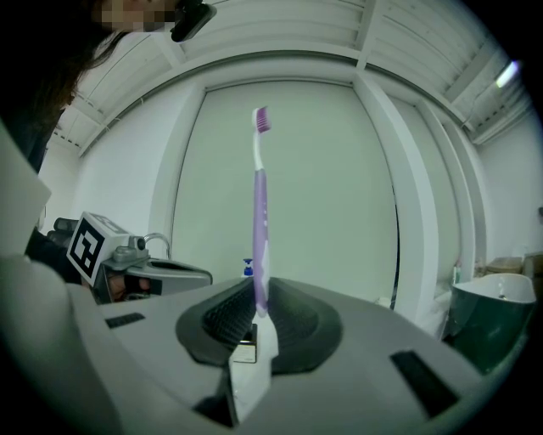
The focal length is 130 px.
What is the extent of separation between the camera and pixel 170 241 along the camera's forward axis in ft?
2.338

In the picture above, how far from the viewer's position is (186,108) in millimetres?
743

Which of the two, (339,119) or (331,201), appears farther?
(339,119)

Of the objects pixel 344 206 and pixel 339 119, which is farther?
pixel 339 119

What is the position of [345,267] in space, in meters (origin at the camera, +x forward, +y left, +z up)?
(0.634, -0.444, -0.285)

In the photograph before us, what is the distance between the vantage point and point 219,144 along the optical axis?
79.3 centimetres

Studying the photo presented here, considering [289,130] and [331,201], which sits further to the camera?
[289,130]

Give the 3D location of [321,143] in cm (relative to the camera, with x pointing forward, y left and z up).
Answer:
(73.7, -35.3, 48.4)

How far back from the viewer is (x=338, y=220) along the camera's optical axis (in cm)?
66.7

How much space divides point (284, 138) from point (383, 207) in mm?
779

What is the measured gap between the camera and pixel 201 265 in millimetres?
677

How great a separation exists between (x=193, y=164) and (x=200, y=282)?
0.902 metres

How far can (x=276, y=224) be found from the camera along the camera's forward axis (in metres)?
0.684

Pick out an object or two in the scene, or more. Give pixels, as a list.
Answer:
- toothbrush [260,213]

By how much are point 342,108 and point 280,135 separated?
0.633 meters

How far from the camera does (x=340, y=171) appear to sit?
2.307ft

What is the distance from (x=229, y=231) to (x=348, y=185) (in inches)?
29.54

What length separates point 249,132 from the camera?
0.785m
